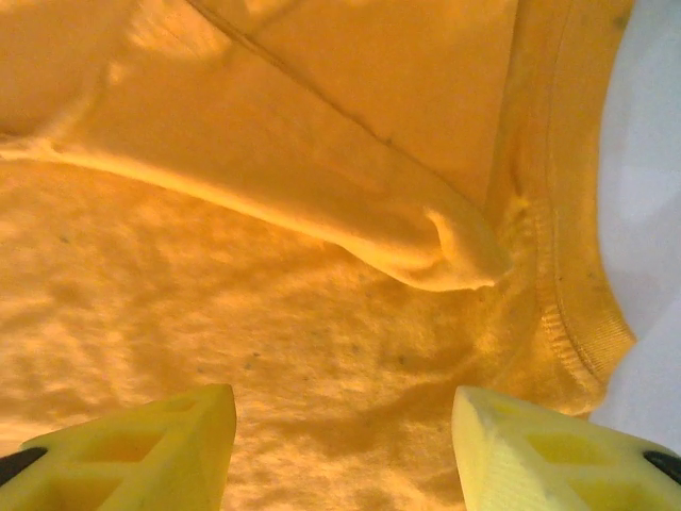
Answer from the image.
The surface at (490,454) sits 73 mm from the camera.
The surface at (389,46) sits 159 mm from the camera.
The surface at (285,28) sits 161 mm from the camera.
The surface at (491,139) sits 158 mm from the camera.
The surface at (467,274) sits 149 mm from the camera.
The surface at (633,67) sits 151 mm from the camera.
